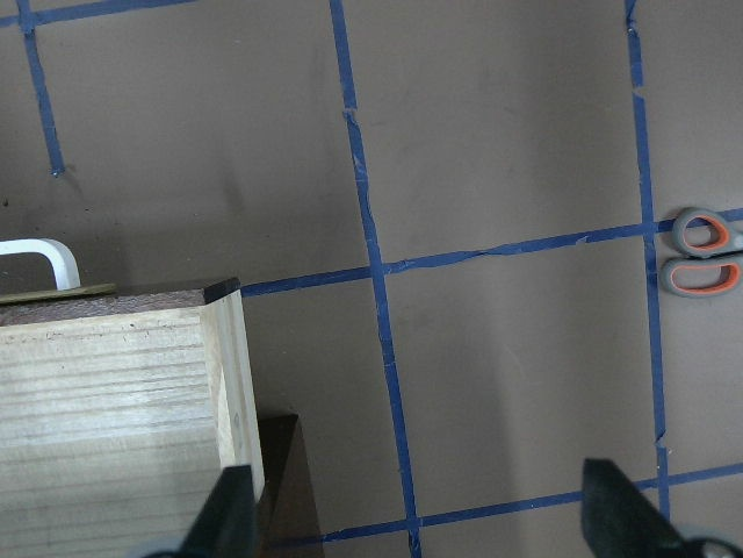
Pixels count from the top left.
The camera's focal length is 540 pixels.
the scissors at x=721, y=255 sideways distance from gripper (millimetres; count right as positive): 294
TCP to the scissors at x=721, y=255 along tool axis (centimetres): 32.2
